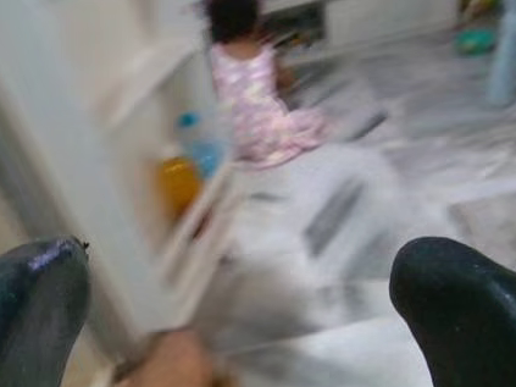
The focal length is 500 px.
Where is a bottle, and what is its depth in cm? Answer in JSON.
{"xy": [203, 149], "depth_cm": 89.8}
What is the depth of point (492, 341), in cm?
7.4
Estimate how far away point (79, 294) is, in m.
0.097
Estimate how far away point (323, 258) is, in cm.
124.7
